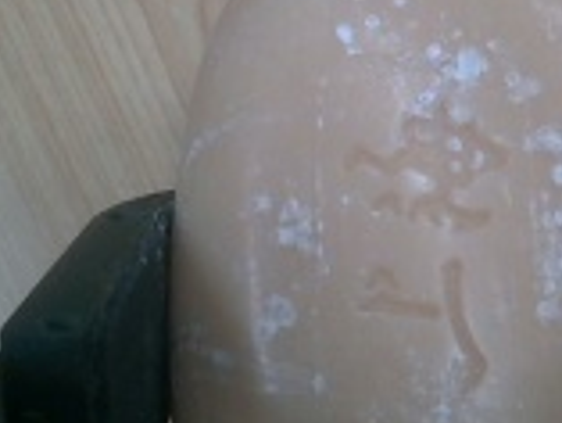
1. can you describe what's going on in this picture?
a smooth, peach-coloured object with rounded edges fills most of the close-up view, with marks pressed into its surface and whitish specks scattered over it. a dark gripper finger sits against its left side. behind them is a pale surface with a wood-like grain.
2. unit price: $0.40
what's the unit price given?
$0.40
3. How far does the camera sit from pixel 91,184? Give it in centimetres. Answer in JSON.
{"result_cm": 14}
4. What distance is the peach soap bar at pixel 417,281 from the camera at? Give it in centimetres. Answer in JSON.
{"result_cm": 7}
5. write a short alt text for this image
close-up of a peach-coloured, soap-like bar with engraved marks next to a dark gripper finger.
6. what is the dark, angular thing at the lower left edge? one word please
gripper
